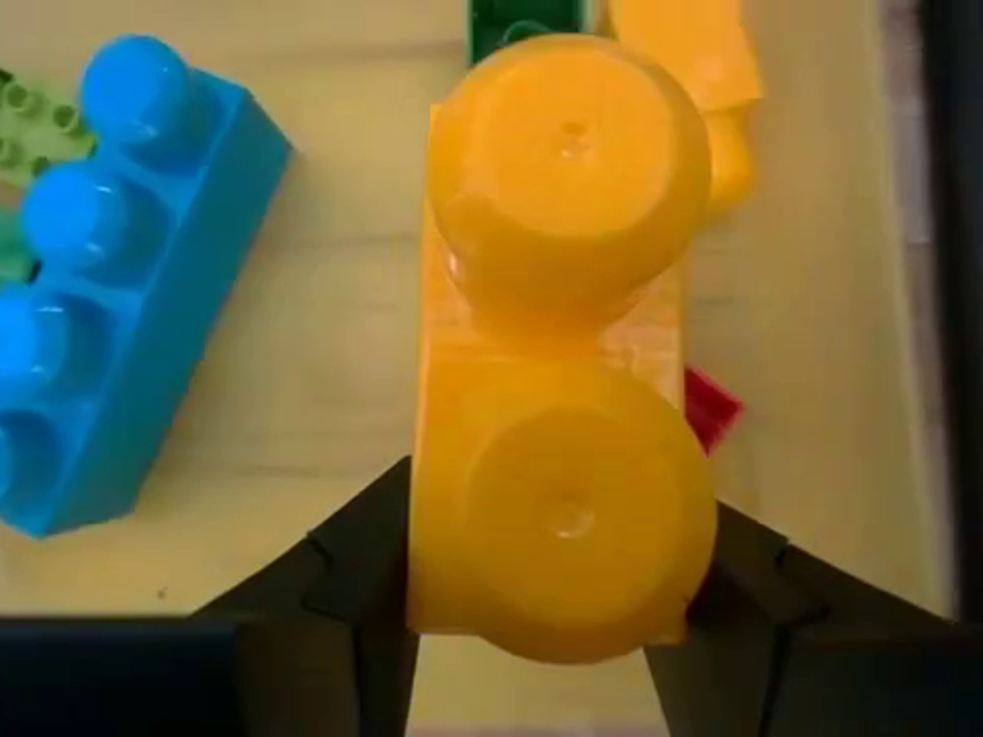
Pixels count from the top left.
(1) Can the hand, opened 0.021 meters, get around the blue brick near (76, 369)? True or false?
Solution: False
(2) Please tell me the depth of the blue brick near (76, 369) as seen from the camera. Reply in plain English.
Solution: Around 0.158 meters.
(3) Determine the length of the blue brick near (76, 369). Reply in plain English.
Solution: 0.121 meters or so.
